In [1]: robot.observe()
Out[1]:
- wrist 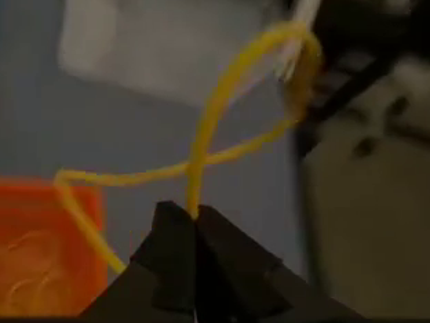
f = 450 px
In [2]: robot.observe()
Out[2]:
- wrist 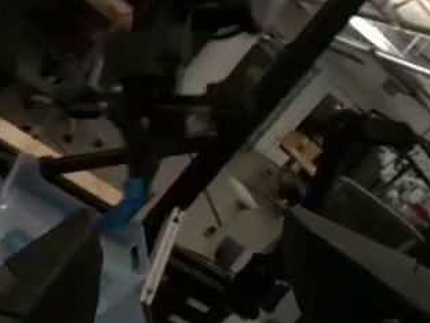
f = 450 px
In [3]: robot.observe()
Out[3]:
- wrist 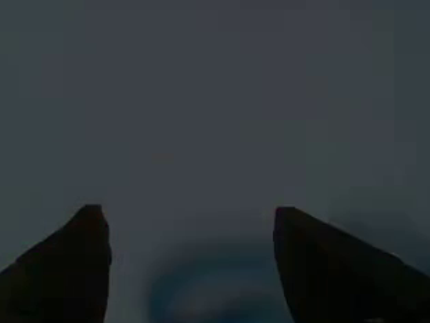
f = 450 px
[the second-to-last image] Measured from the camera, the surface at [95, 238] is 9.2 cm away.
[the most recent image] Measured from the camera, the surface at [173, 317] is 21.4 cm away.
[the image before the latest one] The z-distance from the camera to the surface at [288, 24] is 553.7 cm.
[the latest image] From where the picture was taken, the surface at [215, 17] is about 20.7 cm away.
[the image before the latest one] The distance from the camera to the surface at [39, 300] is 6.1 cm.
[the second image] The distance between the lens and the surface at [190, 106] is 40.7 cm.
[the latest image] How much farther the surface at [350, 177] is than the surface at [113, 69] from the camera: 3.5 cm.
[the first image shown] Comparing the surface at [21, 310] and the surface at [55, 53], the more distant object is the surface at [55, 53].
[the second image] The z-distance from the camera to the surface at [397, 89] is 485.4 cm.
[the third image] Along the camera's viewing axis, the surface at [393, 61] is 23.1 cm out.
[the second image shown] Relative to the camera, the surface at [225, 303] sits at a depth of 80.7 cm.
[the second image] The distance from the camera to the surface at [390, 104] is 487.9 cm.
